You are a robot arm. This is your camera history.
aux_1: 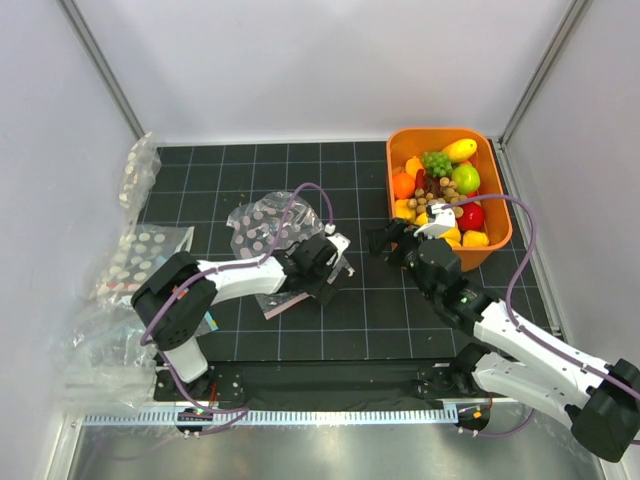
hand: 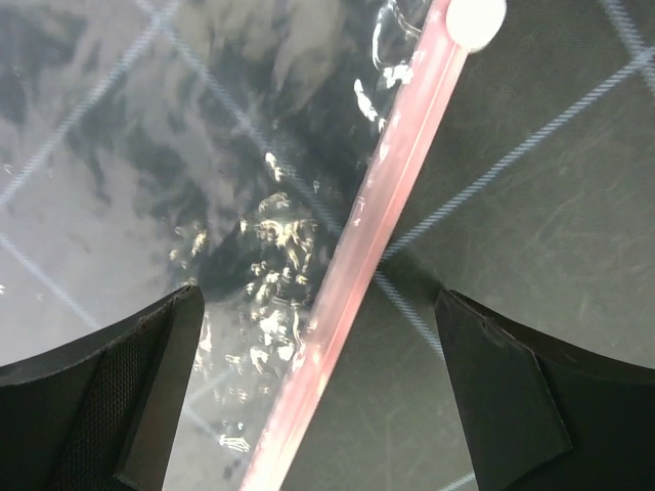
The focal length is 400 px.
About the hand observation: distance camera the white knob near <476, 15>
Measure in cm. 11.9 centimeters
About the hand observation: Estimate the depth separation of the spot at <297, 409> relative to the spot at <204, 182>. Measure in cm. 2.9 centimeters
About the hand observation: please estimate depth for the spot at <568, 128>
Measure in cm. 13.1 centimeters
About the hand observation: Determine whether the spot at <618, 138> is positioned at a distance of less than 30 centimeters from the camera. Yes
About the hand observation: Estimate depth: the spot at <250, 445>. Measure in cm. 18.1 centimeters
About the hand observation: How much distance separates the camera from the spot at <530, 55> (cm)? 12.5 centimeters
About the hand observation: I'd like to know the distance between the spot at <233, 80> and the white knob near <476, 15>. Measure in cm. 7.8 centimeters
